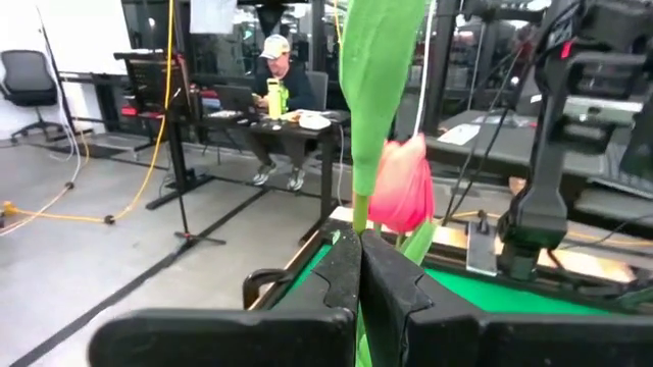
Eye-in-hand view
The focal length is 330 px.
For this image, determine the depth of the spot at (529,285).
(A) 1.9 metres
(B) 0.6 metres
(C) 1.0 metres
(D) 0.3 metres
(B)
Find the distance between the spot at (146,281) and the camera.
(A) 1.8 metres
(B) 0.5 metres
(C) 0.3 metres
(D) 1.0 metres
(A)
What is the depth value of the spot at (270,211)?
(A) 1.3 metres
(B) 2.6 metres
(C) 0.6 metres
(B)
